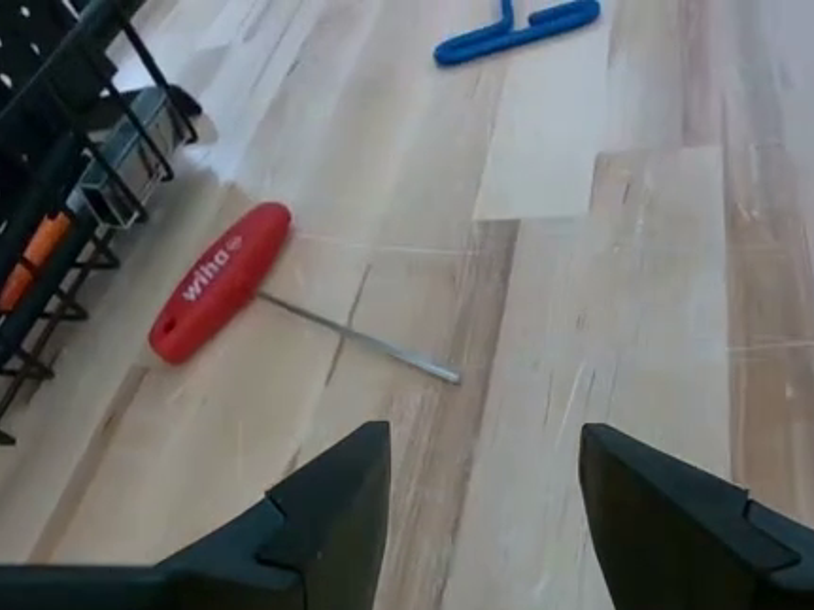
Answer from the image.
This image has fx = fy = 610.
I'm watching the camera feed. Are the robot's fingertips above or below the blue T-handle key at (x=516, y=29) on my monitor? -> The robot's fingertips appear below the blue T-handle key at (x=516, y=29) in the shot.
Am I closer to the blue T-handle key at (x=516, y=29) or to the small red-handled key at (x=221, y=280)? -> Closest is the small red-handled key.
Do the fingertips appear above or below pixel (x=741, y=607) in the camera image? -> The fingertips appear above pixel (x=741, y=607) in the camera image.
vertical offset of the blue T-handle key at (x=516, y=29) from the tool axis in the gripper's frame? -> You'd move 9.9 cm up.
